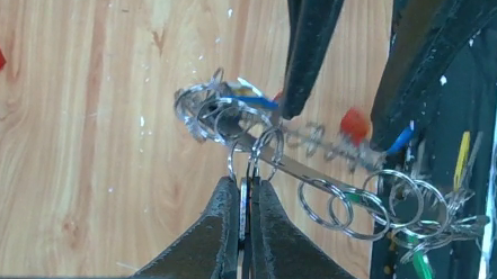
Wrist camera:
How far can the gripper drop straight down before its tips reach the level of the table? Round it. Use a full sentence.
To bring its tips level with the table, the hand must descend 10 in.
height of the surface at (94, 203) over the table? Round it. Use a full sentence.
Measured up from the table, the surface at (94, 203) is at 0 in.
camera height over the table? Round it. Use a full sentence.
The camera is 16 in above the table.
